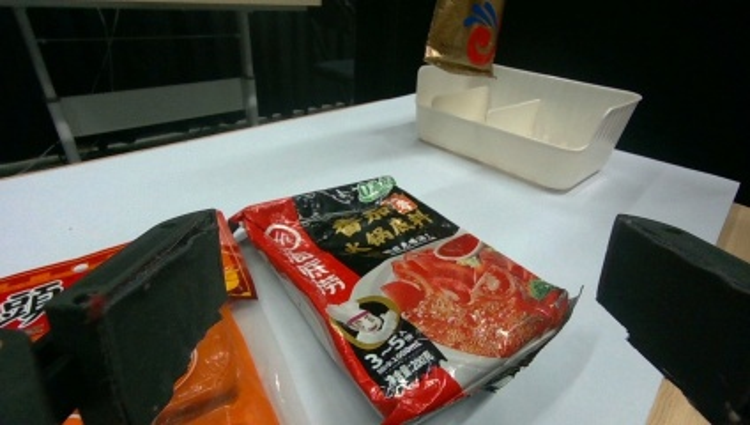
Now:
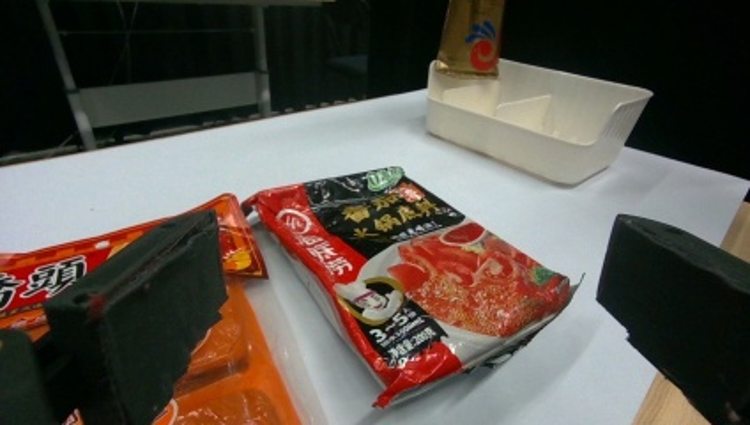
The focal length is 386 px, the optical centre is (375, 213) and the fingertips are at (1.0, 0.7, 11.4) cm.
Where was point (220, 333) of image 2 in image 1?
[206, 363]
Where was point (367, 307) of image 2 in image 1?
[361, 329]
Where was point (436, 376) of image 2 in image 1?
[435, 404]
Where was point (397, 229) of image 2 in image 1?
[389, 243]
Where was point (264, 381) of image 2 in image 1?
[254, 413]
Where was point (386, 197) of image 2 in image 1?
[377, 209]
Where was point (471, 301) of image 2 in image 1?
[469, 321]
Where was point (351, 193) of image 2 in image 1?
[341, 206]
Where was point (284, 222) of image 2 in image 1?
[273, 238]
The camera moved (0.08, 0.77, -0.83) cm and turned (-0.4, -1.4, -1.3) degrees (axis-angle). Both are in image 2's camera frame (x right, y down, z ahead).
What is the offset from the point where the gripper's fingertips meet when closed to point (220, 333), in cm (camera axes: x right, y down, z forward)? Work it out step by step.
Match in image 1: (206, 363)
Lens distortion: small
Corrected for the turn = (206, 363) rotated by (0.4, 1.4, 1.3) degrees = (214, 355)
Parallax in y = 355 - 333 = 22 px
Pixels from centre = 355 - 213 = 142 px
Depth = (focal length · move down - pixels from centre · move ahead) / parallax = (386 · 0.77 - 142 · (-0.83)) / 22 = (297.22 - (-117.86)) / 22 = 415.08 / 22 = 18.9 cm
Right of the camera ≈ -7.7 cm
Down from the camera ≈ 6.0 cm
From the fingertips = (right, down, depth) - fingertips = (-7.7, 6.0, 18.9) - (1.0, 0.7, 11.4) = (-8.7, 5.3, 7.5) cm
Is that point where the fingertips would close? no
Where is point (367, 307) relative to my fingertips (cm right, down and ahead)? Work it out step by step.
Match in image 1: (361, 329)
Lens distortion: small
Corrected for the turn = (361, 329) rotated by (0.4, 1.4, 1.3) degrees = (368, 326)
Parallax in y = 326 - 307 = 19 px
Pixels from centre = 326 - 213 = 113 px
Depth = (focal length · move down - pixels from centre · move ahead) / parallax = (386 · 0.77 - 113 · (-0.83)) / 19 = (297.22 - (-93.79)) / 19 = 391.01 / 19 = 20.6 cm
Right of the camera = (x - centre x) · depth / focal length = (367 - 375) · 20.6 / 386 = -0.4 cm
Down from the camera = (y - centre y) · depth / focal length = (307 - 213) · 20.6 / 386 = 5.0 cm
From the fingertips = (right, down, depth) - fingertips = (-0.4, 5.0, 20.6) - (1.0, 0.7, 11.4) = (-1.4, 4.3, 9.2) cm
Is that point where the fingertips would close? no
